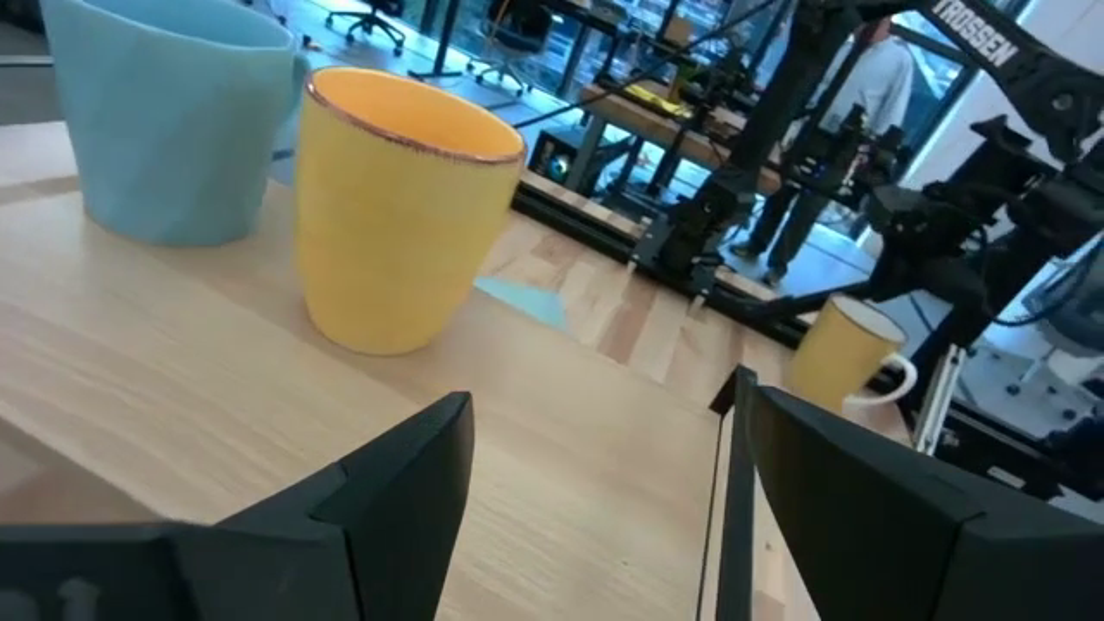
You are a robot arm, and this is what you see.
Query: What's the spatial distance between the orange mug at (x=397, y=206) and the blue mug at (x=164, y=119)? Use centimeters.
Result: That's roughly 11.2 centimeters.
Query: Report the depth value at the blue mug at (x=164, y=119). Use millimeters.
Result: About 223 millimeters.
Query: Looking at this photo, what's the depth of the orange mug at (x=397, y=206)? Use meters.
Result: 0.198 meters from the camera.
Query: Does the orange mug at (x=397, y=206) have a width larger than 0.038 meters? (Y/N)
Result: Y
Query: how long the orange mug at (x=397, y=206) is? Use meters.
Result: around 0.122 meters
